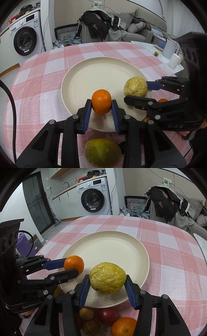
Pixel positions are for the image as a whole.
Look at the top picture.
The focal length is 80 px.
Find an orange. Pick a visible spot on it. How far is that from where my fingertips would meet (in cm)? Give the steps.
Where the fingertips would meet: pixel (101, 101), depth ≈ 13.1 cm
Orange: pixel (101, 101), depth ≈ 10.5 cm
Forward = object depth − fingertip depth = 10.5 − 13.1 = -2.6 cm
Right of the fingertips ≈ 0.1 cm
Down from the fingertips ≈ -0.7 cm
Total distance = √(forward² + right² + down²) = √((-2.6)² + 0.1² + (-0.7)²) = 2.7 cm
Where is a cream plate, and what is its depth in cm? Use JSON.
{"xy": [90, 72], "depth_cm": 20.6}
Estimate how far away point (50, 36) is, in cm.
86.1
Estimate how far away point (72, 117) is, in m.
0.073
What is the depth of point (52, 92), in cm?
16.0
